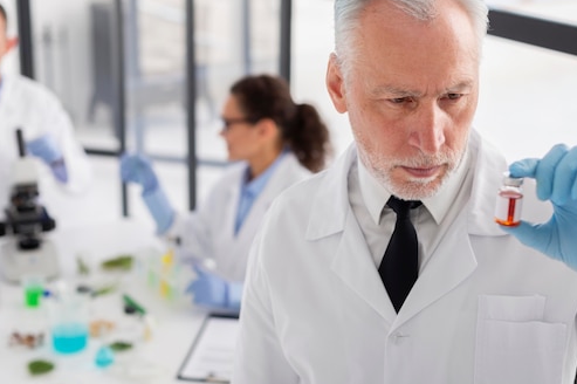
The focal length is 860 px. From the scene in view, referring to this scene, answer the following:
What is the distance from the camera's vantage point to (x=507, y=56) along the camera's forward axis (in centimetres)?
249

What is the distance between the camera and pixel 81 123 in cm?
624

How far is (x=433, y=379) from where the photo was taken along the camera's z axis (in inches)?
63.7

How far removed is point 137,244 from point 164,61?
264 centimetres

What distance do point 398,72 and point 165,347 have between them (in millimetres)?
1473

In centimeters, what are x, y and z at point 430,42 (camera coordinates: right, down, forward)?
(23, -25, 142)

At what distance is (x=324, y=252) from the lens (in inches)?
67.8

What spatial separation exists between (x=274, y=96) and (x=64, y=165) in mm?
1138

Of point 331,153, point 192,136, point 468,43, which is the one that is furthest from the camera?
point 192,136

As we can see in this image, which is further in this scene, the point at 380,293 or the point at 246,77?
the point at 246,77

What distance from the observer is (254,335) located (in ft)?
5.83

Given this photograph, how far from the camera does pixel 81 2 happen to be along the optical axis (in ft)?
20.3

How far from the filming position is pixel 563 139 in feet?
7.53

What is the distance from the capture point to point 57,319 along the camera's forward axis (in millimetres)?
2622

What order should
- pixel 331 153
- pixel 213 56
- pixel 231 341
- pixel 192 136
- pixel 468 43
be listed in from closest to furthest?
1. pixel 468 43
2. pixel 231 341
3. pixel 331 153
4. pixel 192 136
5. pixel 213 56

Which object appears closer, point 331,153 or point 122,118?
point 331,153

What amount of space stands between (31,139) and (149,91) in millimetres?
2342

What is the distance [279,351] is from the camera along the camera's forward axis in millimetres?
1769

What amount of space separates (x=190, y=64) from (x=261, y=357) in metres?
2.39

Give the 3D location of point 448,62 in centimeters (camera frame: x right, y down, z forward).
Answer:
(27, -22, 142)

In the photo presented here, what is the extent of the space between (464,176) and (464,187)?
25 mm

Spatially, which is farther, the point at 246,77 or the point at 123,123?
the point at 123,123

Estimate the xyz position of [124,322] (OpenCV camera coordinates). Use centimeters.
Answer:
(-53, 42, 277)
